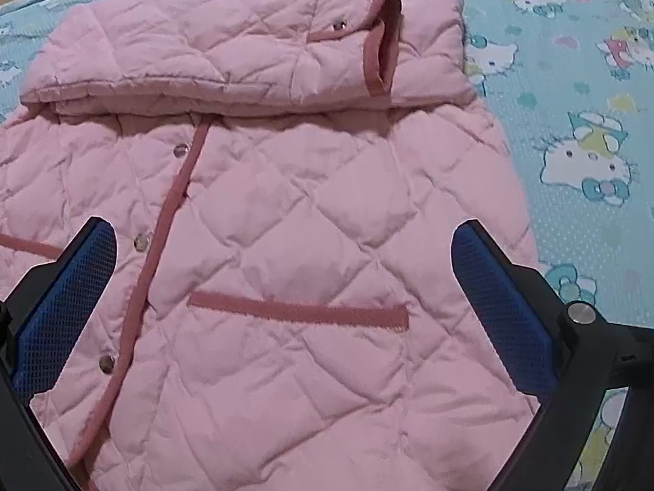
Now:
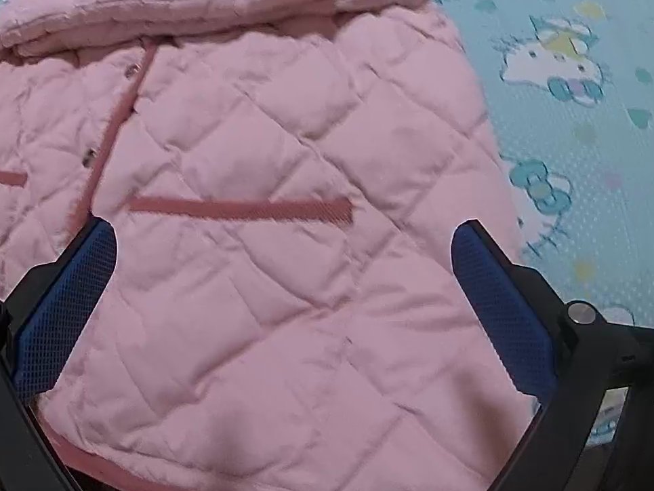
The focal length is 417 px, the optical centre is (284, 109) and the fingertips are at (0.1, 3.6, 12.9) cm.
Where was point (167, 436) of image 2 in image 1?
out of view
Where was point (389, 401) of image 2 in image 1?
[440, 484]
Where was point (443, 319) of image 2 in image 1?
[486, 415]
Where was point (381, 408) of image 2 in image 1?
[433, 490]
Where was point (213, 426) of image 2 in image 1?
out of view
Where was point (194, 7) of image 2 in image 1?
[249, 93]
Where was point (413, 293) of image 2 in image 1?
[461, 394]
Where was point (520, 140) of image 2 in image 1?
[555, 243]
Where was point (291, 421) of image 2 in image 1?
out of view
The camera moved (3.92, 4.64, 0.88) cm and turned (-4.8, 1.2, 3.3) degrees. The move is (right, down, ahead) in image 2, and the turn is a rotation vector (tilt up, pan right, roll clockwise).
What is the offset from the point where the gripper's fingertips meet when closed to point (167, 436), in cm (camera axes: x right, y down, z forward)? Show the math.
In image 1: out of view, so can't triangulate
Depth by eye ≈ 15.3 cm
Right of the camera ≈ -5.8 cm
Down from the camera ≈ 16.2 cm
Offset = (right, down, depth) - fingertips = (-5.8, 16.2, 15.3) - (0.1, 3.6, 12.9) = (-5.9, 12.6, 2.4) cm
Between the fingers? no
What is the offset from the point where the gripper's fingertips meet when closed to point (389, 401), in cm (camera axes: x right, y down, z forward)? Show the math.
In image 1: (440, 484)
Lens distortion: too large to triangulate
Depth by eye ≈ 13.6 cm
Right of the camera ≈ 4.3 cm
Down from the camera ≈ 11.9 cm
Offset = (right, down, depth) - fingertips = (4.3, 11.9, 13.6) - (0.1, 3.6, 12.9) = (4.2, 8.3, 0.7) cm
Between the fingers? no
